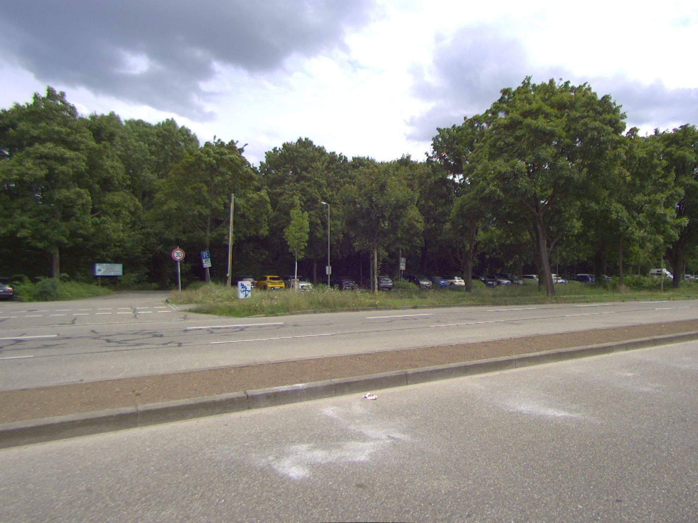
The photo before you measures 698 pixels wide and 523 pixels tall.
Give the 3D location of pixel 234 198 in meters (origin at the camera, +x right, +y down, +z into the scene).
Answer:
(-9.24, -4.91, 35.26)

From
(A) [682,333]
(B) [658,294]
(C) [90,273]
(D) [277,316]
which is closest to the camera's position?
(A) [682,333]

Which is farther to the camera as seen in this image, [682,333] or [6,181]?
[6,181]

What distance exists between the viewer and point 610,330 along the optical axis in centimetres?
891

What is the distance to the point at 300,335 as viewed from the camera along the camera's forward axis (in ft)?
31.7

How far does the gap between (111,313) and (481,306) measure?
576 inches

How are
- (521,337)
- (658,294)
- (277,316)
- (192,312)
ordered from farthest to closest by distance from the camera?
1. (658,294)
2. (192,312)
3. (277,316)
4. (521,337)

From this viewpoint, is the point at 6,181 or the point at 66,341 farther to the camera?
the point at 6,181

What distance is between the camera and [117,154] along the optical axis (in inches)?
1663

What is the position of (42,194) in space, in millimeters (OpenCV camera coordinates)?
(-24587, -5202, 35797)

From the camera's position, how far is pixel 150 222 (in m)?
41.3

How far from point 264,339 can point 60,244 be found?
115 ft

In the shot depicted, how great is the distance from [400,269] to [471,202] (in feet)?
92.4

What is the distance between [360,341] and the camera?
8834 mm

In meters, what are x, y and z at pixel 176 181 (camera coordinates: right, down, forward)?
(-14.39, -6.42, 36.83)

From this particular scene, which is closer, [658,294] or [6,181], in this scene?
[658,294]

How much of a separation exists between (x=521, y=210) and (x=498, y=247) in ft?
128

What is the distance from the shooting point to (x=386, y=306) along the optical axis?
63.9ft

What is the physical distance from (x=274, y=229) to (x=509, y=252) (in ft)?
106

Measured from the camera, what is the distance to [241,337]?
9644 mm

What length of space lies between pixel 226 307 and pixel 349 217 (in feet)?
23.9

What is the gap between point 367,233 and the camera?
2125 cm

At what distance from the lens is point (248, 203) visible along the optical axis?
36.9m
